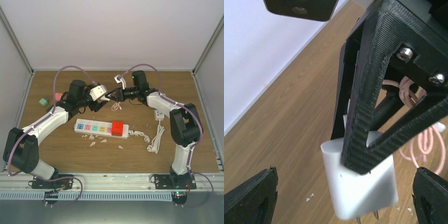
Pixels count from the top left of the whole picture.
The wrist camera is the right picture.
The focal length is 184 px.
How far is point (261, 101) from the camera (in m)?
0.438
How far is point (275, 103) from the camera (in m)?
0.423
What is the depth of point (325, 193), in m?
0.284
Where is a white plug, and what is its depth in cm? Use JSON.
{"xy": [364, 189], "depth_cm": 10.3}
